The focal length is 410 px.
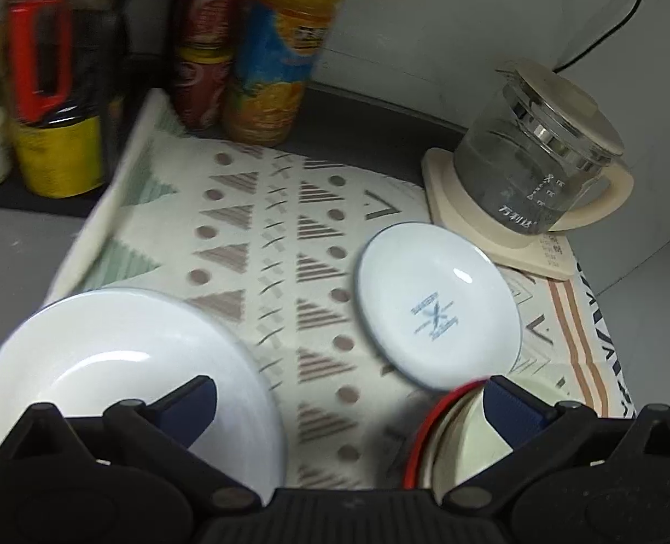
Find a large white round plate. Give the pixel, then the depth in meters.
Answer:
(121, 366), 0.246 meters

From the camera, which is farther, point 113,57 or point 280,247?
point 280,247

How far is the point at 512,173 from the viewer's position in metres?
0.363

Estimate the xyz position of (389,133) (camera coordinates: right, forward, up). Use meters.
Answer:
(0.066, 0.478, 0.170)

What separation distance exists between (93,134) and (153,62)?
15.4cm

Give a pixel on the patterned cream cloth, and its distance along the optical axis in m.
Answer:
[269,251], 0.350 m

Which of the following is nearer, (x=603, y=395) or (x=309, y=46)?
(x=309, y=46)

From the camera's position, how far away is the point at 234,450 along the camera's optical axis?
0.236 meters

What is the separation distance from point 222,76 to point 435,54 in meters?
0.244

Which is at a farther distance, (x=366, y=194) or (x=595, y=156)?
(x=366, y=194)

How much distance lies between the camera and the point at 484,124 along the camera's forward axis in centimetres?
38.5

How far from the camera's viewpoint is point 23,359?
0.206 meters

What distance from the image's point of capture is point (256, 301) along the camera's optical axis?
32.0cm

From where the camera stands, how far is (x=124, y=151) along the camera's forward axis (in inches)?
11.44

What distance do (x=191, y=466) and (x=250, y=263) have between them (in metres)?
0.276

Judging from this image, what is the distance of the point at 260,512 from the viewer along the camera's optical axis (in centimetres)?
5.5

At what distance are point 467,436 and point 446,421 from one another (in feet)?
0.099

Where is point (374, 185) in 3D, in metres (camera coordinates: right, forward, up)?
(0.043, 0.436, 0.095)

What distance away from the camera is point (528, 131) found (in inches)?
13.15
